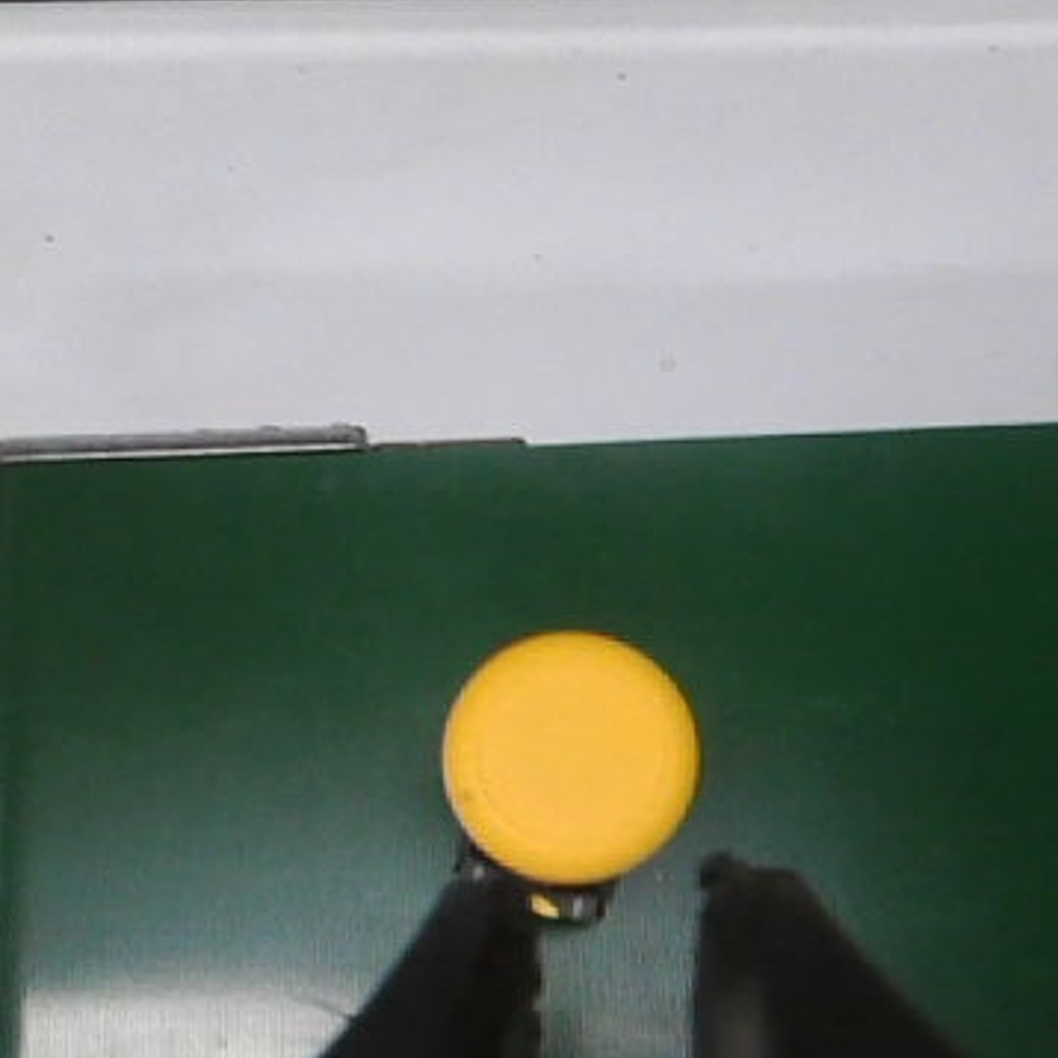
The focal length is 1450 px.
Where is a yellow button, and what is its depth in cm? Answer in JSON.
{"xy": [568, 746], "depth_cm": 23.9}
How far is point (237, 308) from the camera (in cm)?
38.4
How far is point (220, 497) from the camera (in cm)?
29.8
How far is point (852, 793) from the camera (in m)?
0.292
